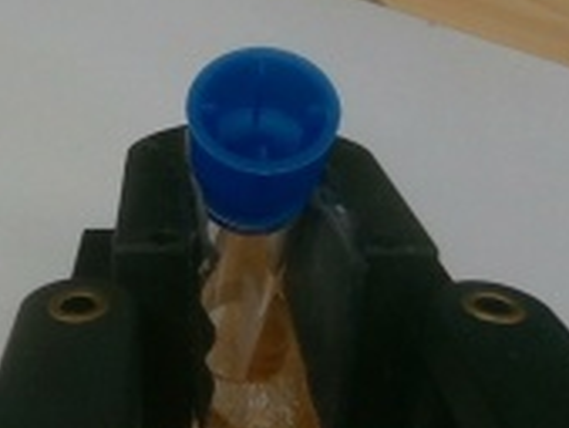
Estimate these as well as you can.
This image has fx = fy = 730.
Distance from point column 348, row 8 to point column 203, row 187 in centimeters?
About 28.7 centimeters.
Given point column 351, row 325 and point column 479, row 116, return the one closer to the camera.
Point column 351, row 325 is closest.
depth from camera for point column 203, row 187
I need it in centimeters.
It's about 8.6 centimeters away.
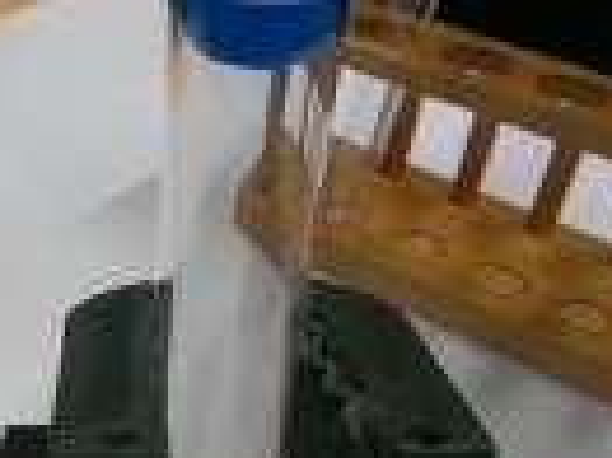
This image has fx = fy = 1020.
Distance from point column 7, row 240 to point column 520, row 427 in centimeters?
About 18.5 centimeters.
Given point column 562, row 212 and point column 399, row 357, return the one closer to the camera.
Point column 399, row 357 is closest.
depth from camera for point column 156, row 390
I need it in centimeters.
It's about 8.3 centimeters away.
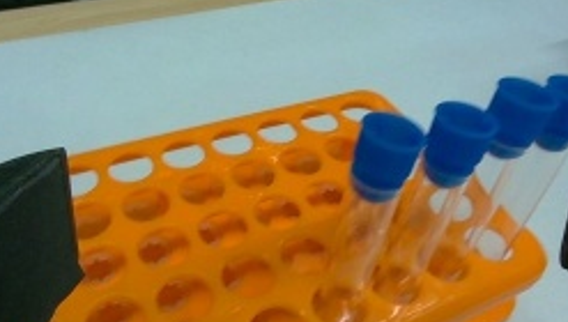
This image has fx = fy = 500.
Distance from point column 173, row 313 to point column 431, row 162 in centimeters?
About 9.4 centimeters.
Given point column 173, row 313 and point column 185, row 67, return the one closer to the camera.
Point column 173, row 313 is closest.
depth from camera for point column 389, row 270
I need it in centimeters.
It's about 16.7 centimeters away.
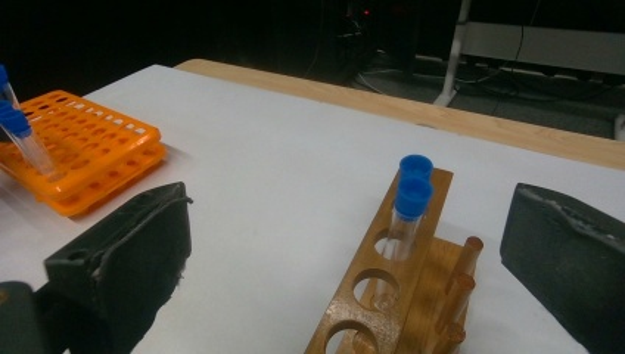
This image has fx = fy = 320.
Distance from point column 133, row 332 to point column 578, row 86 in centimeters?
About 225.6 centimeters.
Given point column 578, row 86 and point column 199, row 146, return the one closer to the camera.
Point column 199, row 146 is closest.
depth from camera for point column 594, row 161
I need it in centimeters.
It's about 36.7 centimeters away.
